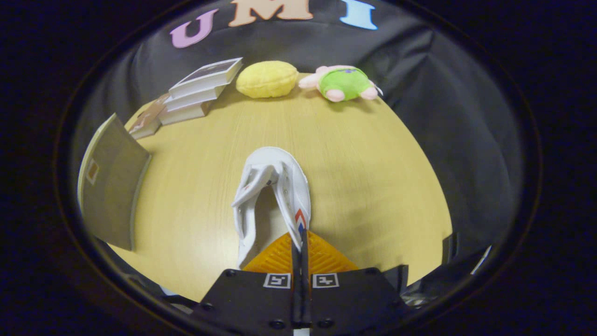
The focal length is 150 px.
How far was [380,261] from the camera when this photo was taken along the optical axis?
17.5 cm

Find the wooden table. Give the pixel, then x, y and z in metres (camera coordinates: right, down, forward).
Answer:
(364,163), at (0.117, -0.023, 0.273)

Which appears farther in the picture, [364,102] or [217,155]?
[364,102]

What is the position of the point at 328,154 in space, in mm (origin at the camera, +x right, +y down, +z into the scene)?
(48, -41, 278)

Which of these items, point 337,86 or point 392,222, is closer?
point 392,222

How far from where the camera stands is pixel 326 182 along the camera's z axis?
24.5 cm

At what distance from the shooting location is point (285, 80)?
0.32m

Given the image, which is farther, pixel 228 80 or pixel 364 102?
pixel 364 102

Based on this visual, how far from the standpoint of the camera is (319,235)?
7.79 inches

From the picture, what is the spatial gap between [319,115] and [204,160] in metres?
0.28

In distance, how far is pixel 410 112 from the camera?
1.860ft

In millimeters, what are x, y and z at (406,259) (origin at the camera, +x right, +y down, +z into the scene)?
(178, 167, 172)

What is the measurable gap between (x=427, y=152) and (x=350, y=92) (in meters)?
0.53

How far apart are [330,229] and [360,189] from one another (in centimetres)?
9.1

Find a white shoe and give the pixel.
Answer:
[273, 196]

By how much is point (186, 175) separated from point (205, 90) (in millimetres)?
239

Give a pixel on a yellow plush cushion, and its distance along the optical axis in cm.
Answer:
[267, 80], 30.0 cm

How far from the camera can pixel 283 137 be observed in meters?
0.29

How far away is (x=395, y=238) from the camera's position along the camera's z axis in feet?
0.64

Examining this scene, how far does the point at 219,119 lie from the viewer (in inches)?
12.27
